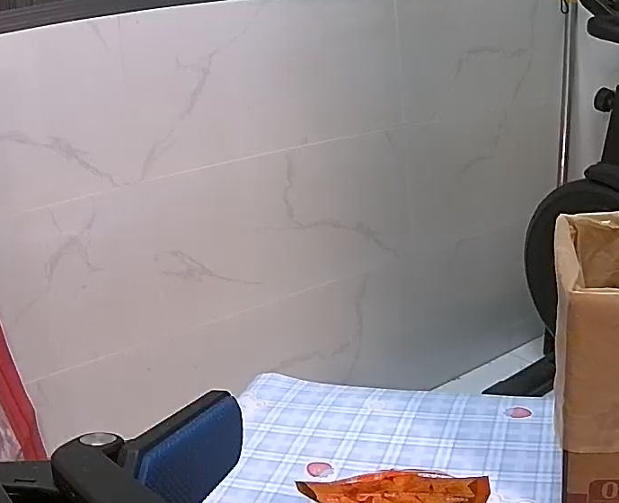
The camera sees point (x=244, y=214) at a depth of 1.4 metres.
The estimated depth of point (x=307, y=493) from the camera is 0.5 metres.
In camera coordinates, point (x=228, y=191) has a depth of 1.3 metres.
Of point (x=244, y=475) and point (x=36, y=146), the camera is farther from point (x=36, y=146).
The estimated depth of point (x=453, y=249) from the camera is 1.6 metres.
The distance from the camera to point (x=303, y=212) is 1.4 metres.
